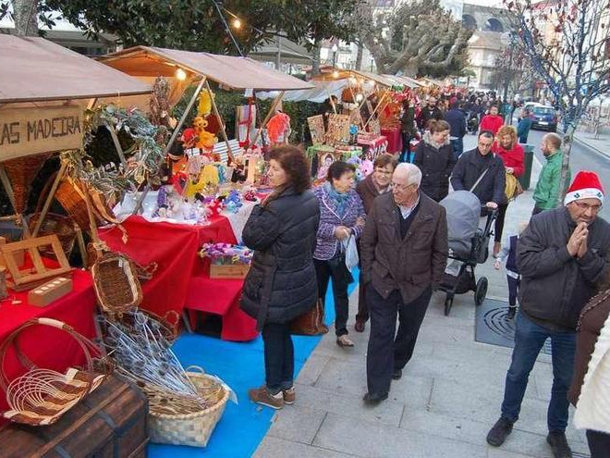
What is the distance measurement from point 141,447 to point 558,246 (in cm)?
261

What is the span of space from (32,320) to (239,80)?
3.61 meters

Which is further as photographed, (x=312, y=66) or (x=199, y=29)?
(x=312, y=66)

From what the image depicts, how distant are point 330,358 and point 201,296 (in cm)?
123

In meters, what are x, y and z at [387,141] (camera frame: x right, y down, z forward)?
(2.24, -2.37, 16.38)

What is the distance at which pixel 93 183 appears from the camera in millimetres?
4474

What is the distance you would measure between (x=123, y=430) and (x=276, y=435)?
3.87ft

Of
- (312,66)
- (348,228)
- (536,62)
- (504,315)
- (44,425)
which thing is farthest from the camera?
(312,66)

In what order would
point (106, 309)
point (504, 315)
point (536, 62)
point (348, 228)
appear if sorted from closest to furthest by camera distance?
point (106, 309), point (348, 228), point (504, 315), point (536, 62)

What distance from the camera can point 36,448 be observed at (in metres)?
2.77

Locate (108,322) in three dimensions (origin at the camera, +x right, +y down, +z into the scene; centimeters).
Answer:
(-134, 64, 419)

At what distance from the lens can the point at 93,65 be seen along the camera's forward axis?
4.18 meters

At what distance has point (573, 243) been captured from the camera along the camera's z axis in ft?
10.9

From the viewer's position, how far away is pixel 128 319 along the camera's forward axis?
453cm

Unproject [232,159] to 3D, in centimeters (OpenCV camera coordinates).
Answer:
(-83, -79, 699)

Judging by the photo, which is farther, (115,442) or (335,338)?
(335,338)

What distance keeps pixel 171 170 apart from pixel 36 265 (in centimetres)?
224

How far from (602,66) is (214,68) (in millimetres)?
6509

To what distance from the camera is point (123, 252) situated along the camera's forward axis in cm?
484

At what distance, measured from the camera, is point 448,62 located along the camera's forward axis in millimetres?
37208

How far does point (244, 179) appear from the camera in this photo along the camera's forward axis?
7132 mm

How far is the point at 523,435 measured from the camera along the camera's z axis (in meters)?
4.12

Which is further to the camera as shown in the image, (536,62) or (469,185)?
(536,62)
